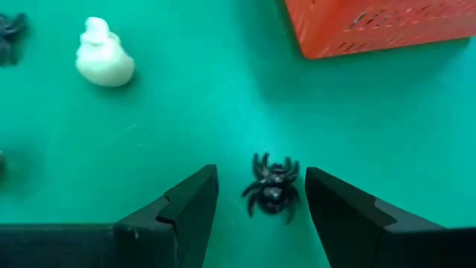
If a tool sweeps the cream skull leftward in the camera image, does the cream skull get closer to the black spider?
no
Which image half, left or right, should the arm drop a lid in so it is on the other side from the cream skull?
right
